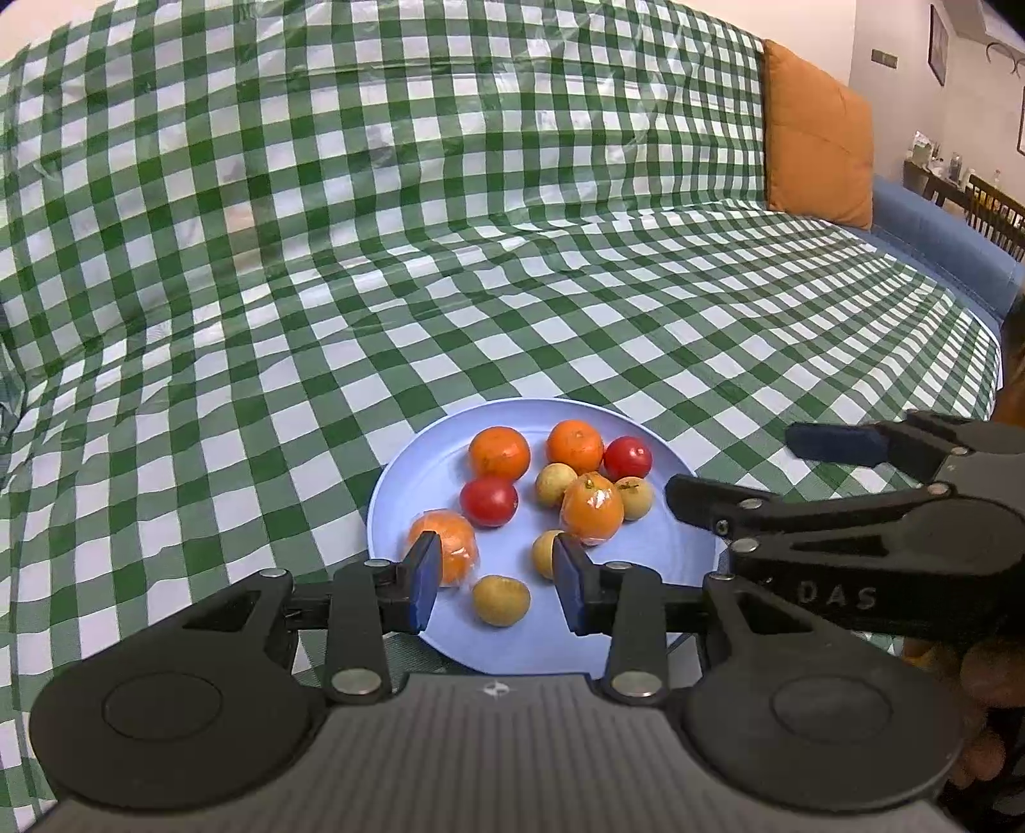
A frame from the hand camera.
Q: Depth of the orange fruit at <574, 443> from the viewer? [cm]
A: 29.6 centimeters
Q: How wide is the small round yellow fruit at <500, 597>, for grasping purposes? [cm]
A: 2.8 centimeters
Q: Of the light blue plate and the small round yellow fruit at <500, 597>, which sits deeper in the scene?
A: the light blue plate
